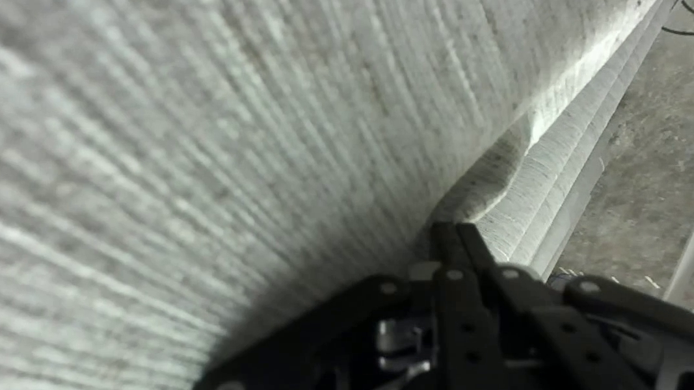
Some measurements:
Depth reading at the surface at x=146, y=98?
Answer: 68 mm
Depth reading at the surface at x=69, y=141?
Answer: 64 mm
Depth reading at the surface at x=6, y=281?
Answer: 65 mm
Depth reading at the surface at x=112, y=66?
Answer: 64 mm
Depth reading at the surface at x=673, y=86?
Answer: 1821 mm
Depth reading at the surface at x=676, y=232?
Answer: 2623 mm
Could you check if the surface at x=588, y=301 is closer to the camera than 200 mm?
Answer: yes
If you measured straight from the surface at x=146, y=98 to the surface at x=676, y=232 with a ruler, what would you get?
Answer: 3181 mm
